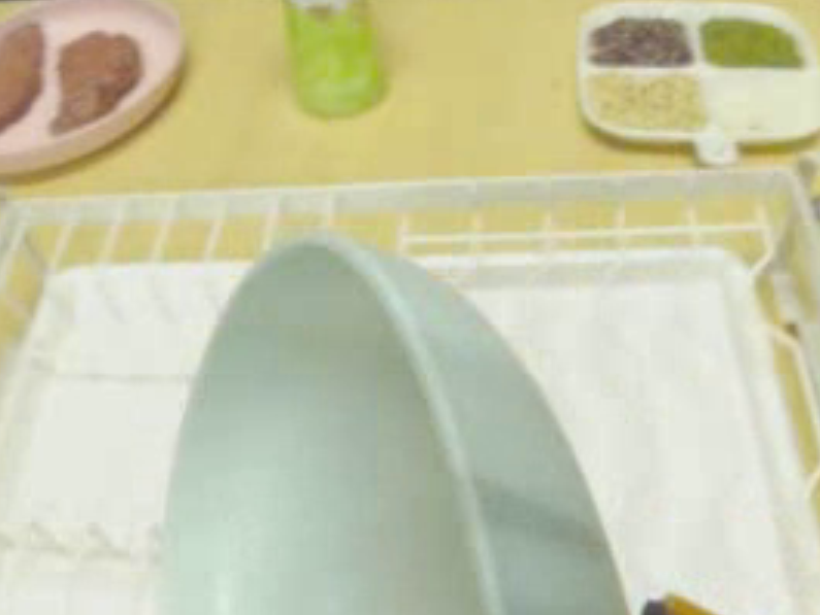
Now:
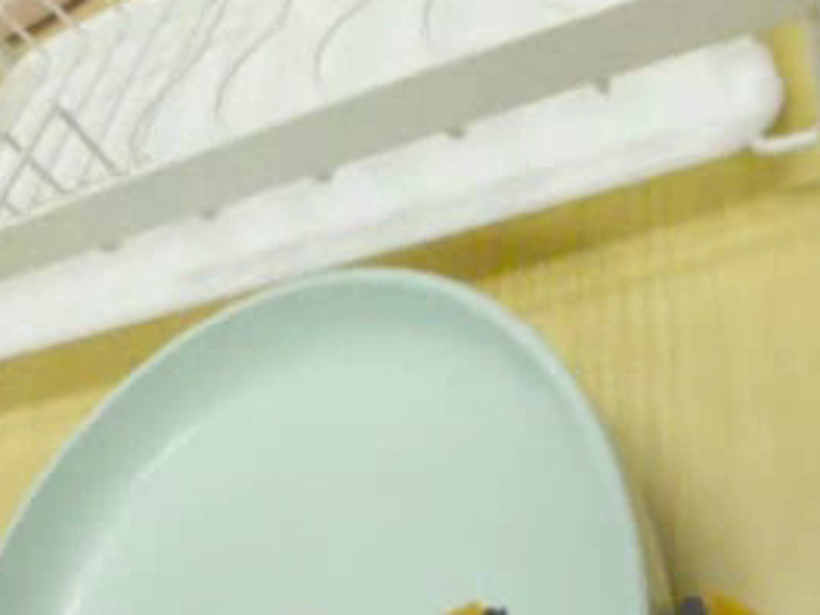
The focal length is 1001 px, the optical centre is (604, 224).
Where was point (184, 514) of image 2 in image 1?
out of view
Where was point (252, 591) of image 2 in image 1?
out of view
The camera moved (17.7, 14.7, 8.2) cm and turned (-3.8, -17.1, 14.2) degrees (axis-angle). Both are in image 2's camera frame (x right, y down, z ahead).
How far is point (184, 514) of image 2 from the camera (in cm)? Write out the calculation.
Match in image 1: out of view, so can't triangulate
Depth by eye ≈ 22.6 cm
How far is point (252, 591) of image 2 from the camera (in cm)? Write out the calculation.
Match in image 1: out of view, so can't triangulate
Depth by eye ≈ 20.4 cm
